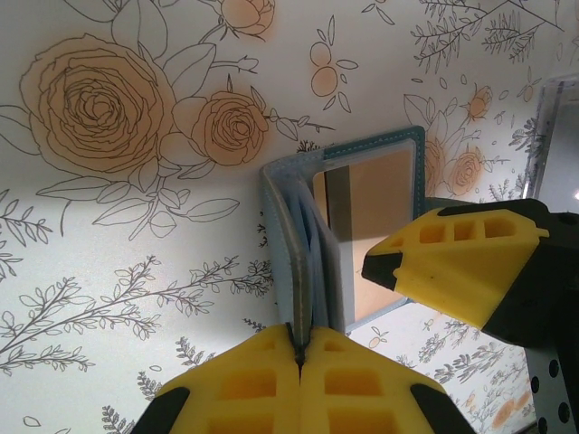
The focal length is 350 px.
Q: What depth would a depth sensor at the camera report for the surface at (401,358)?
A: 23.9 cm
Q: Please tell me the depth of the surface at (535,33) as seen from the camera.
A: 19.7 cm
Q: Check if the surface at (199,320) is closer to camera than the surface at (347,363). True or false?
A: False
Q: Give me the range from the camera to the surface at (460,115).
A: 18.8 cm
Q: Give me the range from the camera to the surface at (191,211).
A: 12.9 cm
